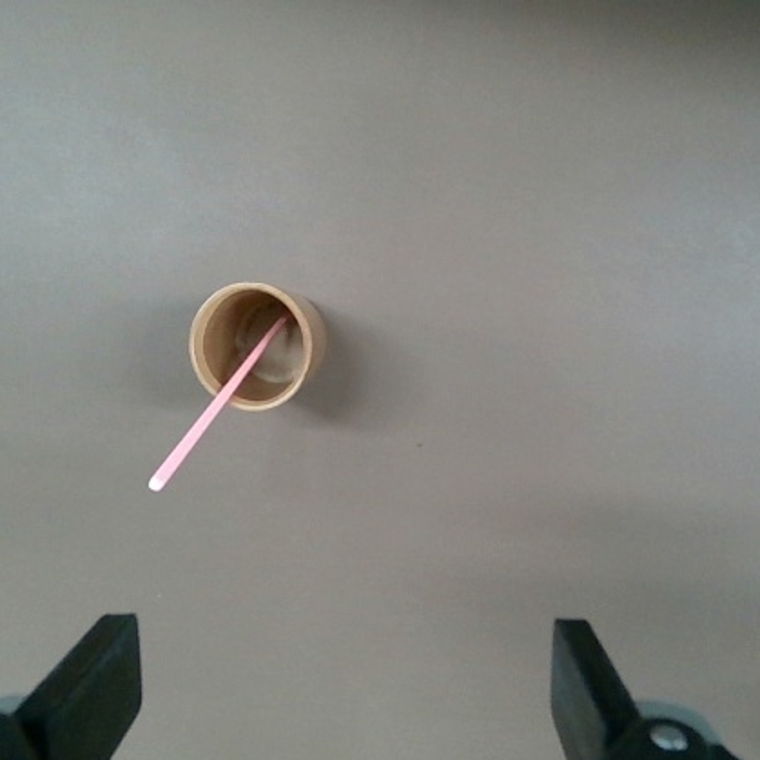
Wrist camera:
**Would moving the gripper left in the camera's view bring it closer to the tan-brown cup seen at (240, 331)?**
yes

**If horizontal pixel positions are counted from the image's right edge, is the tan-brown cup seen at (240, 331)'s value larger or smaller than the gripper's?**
larger

